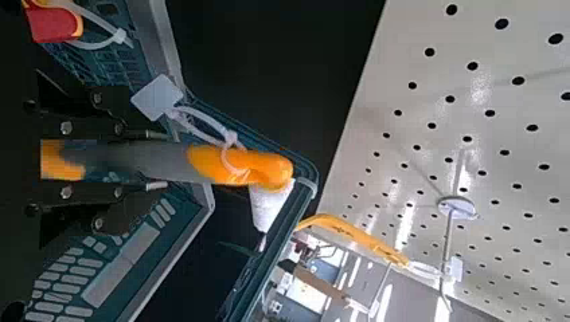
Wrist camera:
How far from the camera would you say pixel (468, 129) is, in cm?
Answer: 22.7 cm
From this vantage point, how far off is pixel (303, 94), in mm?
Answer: 301 mm
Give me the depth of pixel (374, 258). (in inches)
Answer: 17.9 in
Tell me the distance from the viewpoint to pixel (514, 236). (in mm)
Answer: 288 mm
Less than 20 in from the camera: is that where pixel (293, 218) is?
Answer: yep
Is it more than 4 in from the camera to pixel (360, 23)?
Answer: yep
